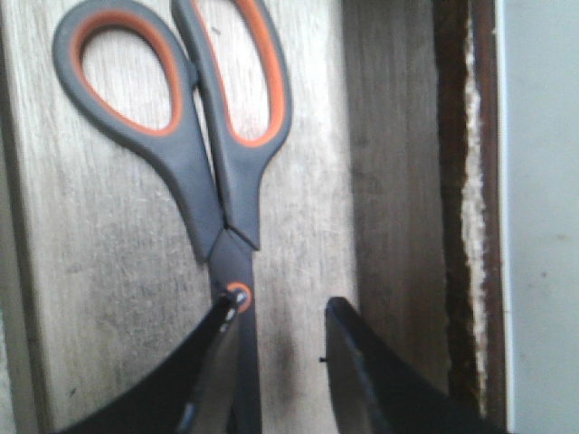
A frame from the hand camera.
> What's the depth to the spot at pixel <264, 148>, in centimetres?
That's 17.7cm.
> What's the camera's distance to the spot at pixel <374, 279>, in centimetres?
Roughly 20.4cm from the viewpoint.
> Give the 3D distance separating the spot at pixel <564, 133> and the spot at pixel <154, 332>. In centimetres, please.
I get 14.4cm.
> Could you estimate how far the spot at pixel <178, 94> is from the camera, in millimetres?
That's 163mm.
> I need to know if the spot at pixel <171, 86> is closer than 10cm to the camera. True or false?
false
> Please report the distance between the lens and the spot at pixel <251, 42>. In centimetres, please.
I'd say 17.4cm.
